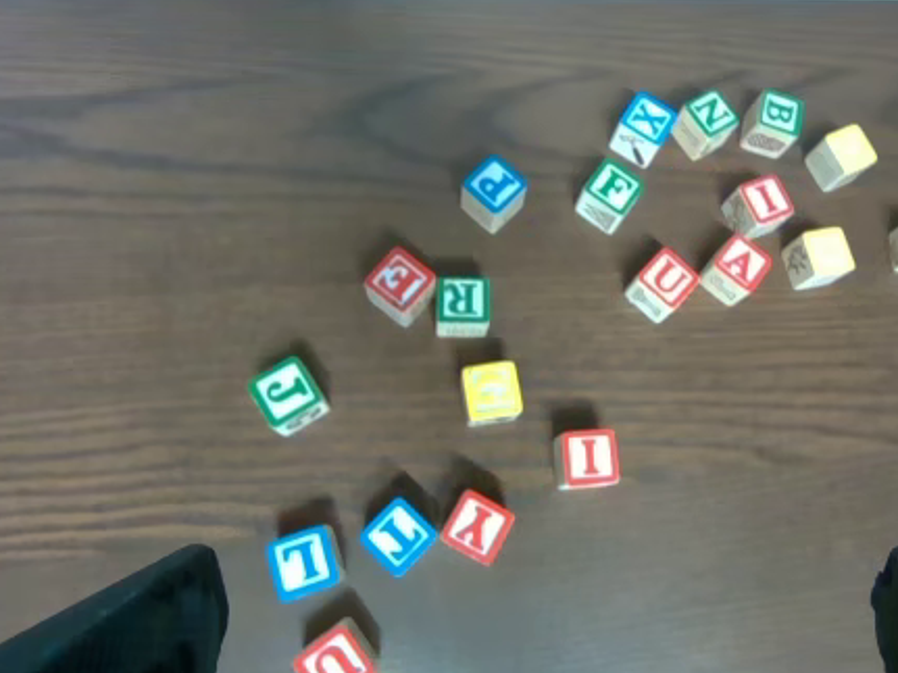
Q1. Would pulling the green block at (782, 107) toward the yellow block at (490, 384) mean dragging it to the left in the image?
A1. yes

Q2. Taking x to grow rightward, would the offset dx = x_centre - x_object for the green block at (782, 107) be positive or negative?
A2. negative

